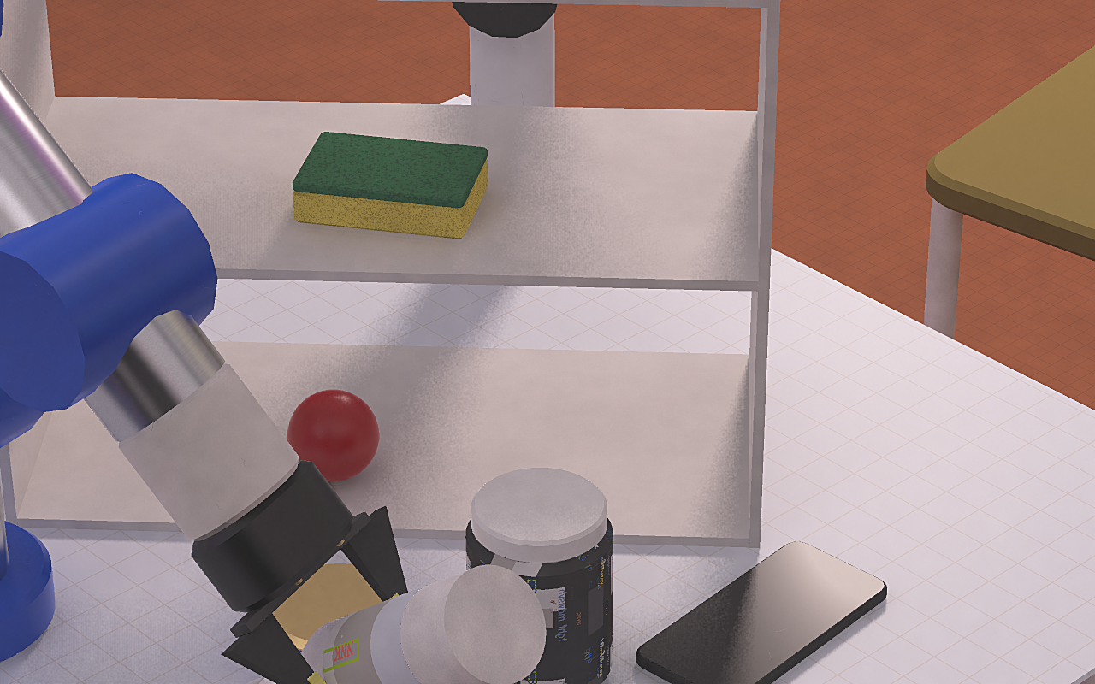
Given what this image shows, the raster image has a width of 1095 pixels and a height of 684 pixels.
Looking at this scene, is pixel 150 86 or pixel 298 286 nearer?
pixel 298 286

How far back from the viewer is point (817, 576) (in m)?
1.921

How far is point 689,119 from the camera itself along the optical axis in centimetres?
203.2

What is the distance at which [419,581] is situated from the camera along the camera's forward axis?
6.338ft

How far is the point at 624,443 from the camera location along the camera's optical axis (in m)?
2.046

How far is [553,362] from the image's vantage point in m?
2.128

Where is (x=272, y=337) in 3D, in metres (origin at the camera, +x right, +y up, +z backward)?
(-0.184, 0.003, -2.169)

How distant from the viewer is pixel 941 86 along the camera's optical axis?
394.2cm

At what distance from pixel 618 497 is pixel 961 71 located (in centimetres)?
208.0

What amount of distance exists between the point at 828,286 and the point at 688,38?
1866 millimetres

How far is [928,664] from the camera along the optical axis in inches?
73.28

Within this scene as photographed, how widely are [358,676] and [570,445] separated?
0.432 meters

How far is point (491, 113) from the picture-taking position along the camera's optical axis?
2040 mm

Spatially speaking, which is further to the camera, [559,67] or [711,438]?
[559,67]

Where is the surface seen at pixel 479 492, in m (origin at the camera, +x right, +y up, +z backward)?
(-0.038, -0.084, -1.809)

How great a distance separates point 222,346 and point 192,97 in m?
1.819

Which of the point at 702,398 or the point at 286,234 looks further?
the point at 702,398
